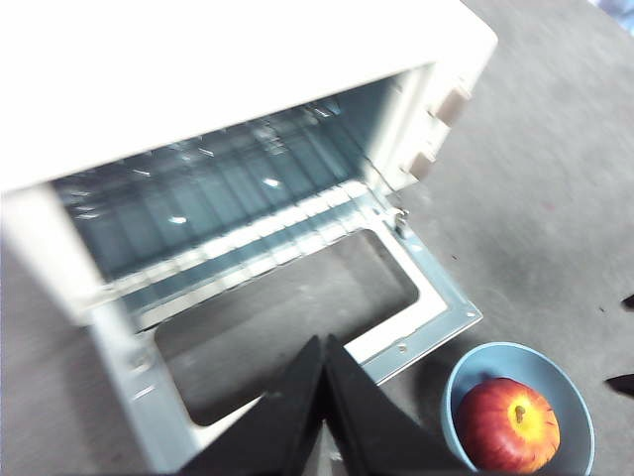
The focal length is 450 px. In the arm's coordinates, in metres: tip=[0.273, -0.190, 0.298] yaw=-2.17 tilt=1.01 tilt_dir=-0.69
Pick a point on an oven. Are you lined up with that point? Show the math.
Oven: at (198, 89)
Going straight down, the gripper lands: below the image
Error right in the image ≈ -0.067 m
Error up in the image ≈ 0.177 m
Image right, in the arm's axes = (cos(yaw), sin(yaw)) = (cos(-2.17), sin(-2.17)) = (-0.564, -0.826)
Image up, in the arm's axes = (-sin(yaw), cos(yaw)) = (0.826, -0.564)
Move = error right · image right + error up · image up = -0.067 · (-0.564, -0.826) + 0.177 · (0.826, -0.564) = (0.184, -0.044) m
Target = tip + move = (0.273, -0.190) + (0.184, -0.044) = (0.457, -0.234) m
Length of the move = √(0.184² + (-0.044)²) = 0.189 m
Lined up (within 0.02 m)? 0.189 ≥ 0.02, so no
